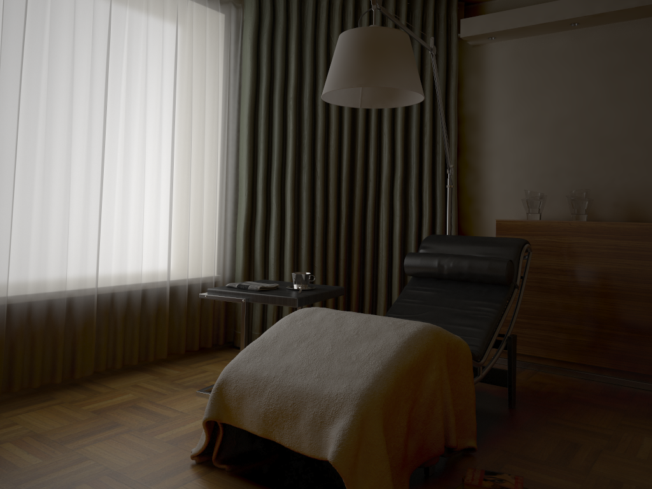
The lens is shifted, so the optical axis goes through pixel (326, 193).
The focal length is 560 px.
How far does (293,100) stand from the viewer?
3750mm

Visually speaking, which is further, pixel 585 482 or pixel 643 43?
pixel 643 43

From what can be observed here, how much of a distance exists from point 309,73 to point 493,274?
6.03 ft

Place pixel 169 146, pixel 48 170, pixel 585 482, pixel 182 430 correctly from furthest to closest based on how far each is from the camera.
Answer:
pixel 169 146 → pixel 48 170 → pixel 182 430 → pixel 585 482

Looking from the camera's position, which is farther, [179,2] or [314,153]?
[314,153]

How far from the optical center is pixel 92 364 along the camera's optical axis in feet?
9.56

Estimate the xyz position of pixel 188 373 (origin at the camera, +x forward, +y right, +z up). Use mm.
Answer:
(3117, -760, -995)

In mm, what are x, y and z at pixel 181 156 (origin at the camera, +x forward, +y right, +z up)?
(3429, -879, 225)

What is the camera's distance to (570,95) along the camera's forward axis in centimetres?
372

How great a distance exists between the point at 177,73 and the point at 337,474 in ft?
7.96

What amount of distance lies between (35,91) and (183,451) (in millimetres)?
1784

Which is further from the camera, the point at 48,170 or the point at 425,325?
the point at 48,170

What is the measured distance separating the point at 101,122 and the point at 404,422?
216cm

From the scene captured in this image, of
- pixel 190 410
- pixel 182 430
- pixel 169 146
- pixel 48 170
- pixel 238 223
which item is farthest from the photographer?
pixel 238 223

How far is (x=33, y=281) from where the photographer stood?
106 inches

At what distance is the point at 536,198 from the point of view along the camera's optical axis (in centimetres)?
349

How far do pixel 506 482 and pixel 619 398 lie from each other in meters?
1.47

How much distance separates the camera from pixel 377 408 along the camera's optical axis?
5.47 feet

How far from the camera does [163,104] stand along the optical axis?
330 centimetres

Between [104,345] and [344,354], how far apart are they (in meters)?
1.69

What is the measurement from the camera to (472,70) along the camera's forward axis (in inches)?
163

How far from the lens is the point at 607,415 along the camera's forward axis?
2609 mm

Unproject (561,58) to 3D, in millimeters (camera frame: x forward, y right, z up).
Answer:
(3770, 1581, 909)
